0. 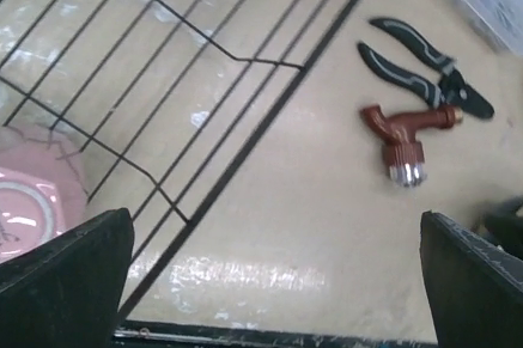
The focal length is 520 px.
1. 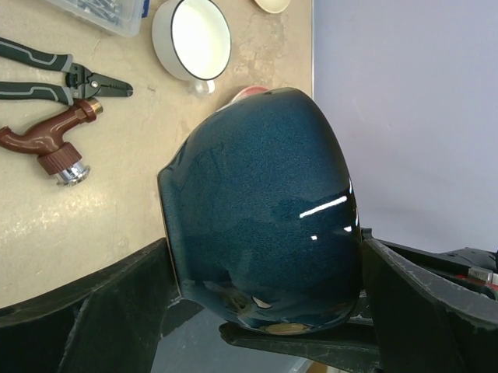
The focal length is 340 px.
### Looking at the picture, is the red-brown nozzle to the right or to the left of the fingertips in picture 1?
left

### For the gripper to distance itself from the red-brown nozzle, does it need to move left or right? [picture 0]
left

